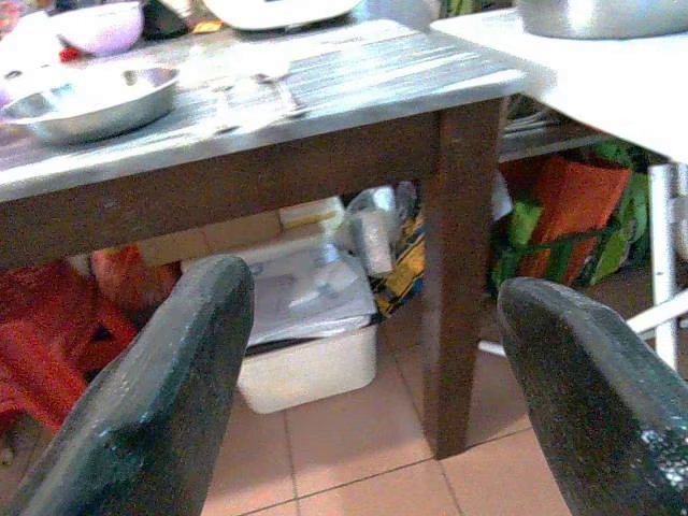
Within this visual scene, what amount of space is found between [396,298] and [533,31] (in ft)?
2.139

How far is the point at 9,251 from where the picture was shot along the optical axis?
403mm

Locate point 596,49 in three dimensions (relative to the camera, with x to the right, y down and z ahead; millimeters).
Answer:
(247, -210, 441)

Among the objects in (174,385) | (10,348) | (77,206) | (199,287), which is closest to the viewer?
(174,385)

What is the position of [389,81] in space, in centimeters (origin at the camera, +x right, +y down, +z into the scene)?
(3.7, -16.9, 41.9)

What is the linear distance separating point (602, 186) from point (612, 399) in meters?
0.961

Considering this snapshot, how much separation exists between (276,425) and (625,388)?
0.985 m

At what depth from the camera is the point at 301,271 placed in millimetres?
923

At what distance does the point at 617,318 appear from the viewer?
7.5cm

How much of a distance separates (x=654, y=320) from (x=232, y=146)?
61.5 centimetres

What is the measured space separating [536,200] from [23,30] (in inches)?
39.63

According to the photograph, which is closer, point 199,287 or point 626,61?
point 199,287

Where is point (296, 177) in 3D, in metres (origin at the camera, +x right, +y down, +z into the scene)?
(-0.053, -0.077, 0.425)

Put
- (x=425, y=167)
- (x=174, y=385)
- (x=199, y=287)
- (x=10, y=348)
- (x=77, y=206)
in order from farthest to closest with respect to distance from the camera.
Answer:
(x=10, y=348) > (x=425, y=167) > (x=77, y=206) > (x=199, y=287) > (x=174, y=385)

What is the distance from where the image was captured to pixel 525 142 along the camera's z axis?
34.69 inches

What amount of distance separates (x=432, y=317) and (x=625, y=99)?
1.199 feet

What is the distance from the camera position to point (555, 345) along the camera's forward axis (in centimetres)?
7.8

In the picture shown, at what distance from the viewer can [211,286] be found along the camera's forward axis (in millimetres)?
82

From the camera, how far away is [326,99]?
0.396 m

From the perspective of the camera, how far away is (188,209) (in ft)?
1.378

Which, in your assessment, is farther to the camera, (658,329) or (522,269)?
(522,269)

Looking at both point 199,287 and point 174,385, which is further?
point 199,287

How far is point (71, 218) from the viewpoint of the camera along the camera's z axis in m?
0.399
